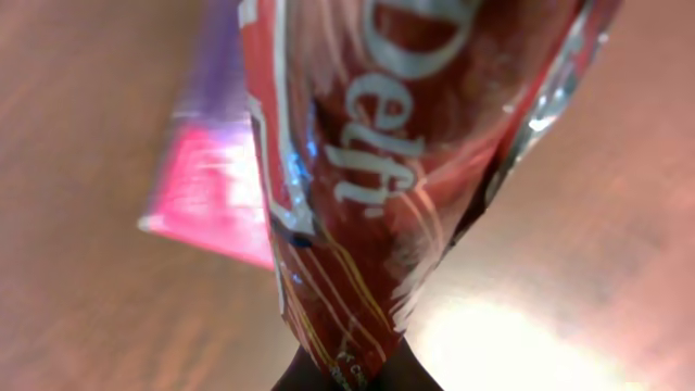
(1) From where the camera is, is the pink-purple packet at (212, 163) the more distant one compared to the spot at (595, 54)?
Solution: no
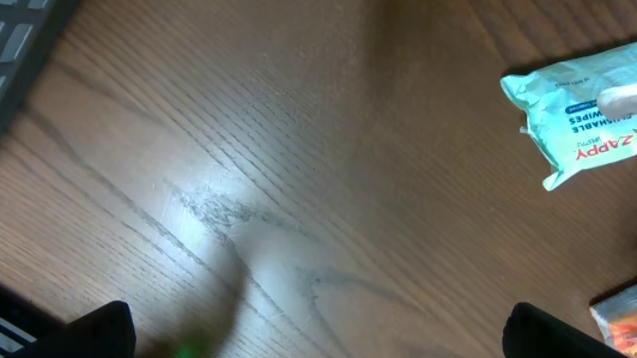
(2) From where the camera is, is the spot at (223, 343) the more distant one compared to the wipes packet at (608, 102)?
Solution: yes
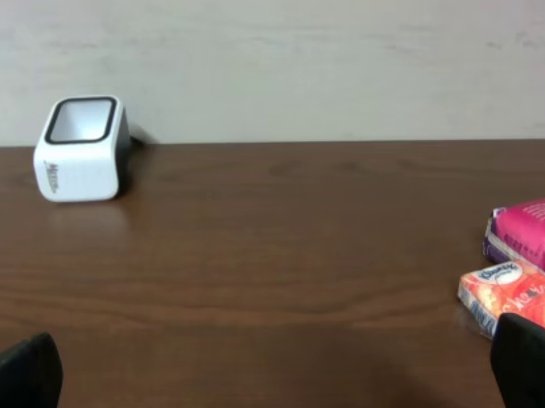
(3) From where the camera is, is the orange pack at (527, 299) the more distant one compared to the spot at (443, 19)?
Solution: no
